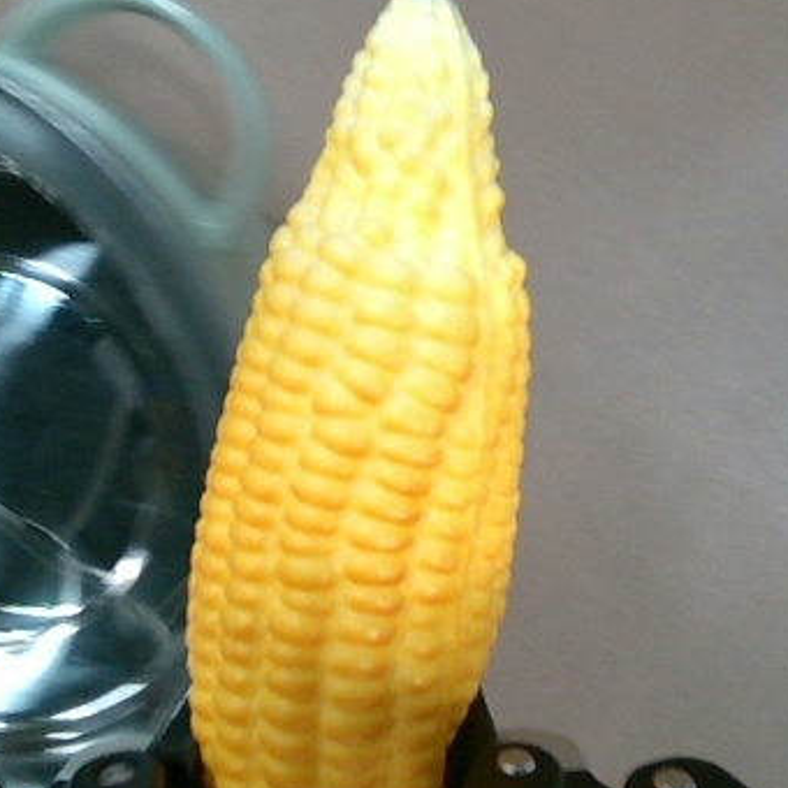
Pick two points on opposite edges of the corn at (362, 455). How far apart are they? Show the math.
Physical size ≈ 3.9 cm
Edges: (219, 438), (518, 474)
Apparent size = sqrt((518 - 219)^2 + (474 - 438)^2) = 301 px
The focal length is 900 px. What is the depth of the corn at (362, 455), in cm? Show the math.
Depth = focal length * physical size / apparent size = 900 * 3.9 / 301 = 11.7 cm
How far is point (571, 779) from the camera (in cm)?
12.0
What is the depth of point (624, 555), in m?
0.332
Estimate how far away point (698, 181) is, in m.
0.316
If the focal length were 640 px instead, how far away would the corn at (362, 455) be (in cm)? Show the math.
Depth = focal length * physical size / apparent size = 640 * 3.9 / 301 = 8.3 cm
